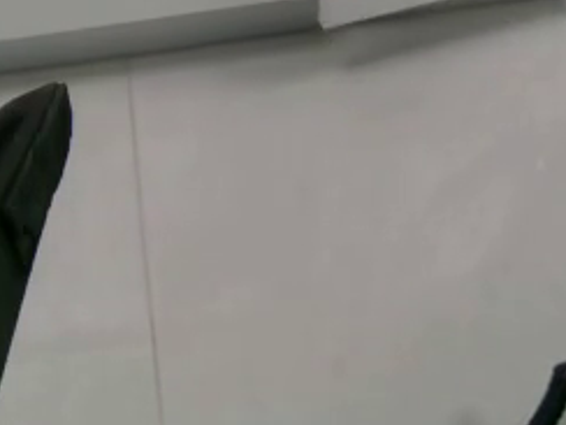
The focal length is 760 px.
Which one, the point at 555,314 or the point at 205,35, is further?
the point at 205,35

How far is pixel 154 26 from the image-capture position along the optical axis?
2.856 ft

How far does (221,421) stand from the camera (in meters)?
0.690

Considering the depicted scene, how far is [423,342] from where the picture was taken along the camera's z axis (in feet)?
2.378

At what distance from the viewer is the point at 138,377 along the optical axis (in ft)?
2.331

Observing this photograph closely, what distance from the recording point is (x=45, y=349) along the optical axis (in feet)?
2.380

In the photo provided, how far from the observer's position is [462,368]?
0.712 m

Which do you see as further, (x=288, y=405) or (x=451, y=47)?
(x=451, y=47)

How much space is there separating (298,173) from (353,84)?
141 millimetres

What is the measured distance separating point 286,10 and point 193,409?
1.519ft

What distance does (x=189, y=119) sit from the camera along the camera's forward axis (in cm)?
86.3

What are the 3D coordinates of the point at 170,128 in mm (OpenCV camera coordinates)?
(-125, -93, 857)

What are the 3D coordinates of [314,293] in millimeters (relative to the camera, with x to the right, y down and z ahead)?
(31, 79, 752)

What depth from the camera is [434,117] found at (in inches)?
33.98

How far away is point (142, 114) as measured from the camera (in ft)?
2.845

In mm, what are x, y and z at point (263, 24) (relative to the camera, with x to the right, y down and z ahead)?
(-23, -224, 906)

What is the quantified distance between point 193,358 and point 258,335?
6.3cm

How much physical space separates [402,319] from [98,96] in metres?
0.427

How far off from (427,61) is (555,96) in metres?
0.155

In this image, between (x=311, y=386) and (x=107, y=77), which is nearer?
(x=311, y=386)

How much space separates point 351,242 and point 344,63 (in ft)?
0.797
